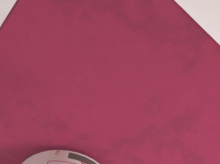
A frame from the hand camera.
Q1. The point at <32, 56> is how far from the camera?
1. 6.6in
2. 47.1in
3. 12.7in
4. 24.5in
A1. 1

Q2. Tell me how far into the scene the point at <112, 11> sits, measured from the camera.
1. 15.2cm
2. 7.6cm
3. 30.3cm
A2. 1

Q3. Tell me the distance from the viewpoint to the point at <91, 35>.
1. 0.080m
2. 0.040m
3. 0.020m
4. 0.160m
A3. 4

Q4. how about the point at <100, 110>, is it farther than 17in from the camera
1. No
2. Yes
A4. 1

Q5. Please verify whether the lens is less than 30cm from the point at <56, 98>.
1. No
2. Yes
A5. 2

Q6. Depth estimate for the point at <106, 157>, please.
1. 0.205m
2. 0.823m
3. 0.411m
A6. 1

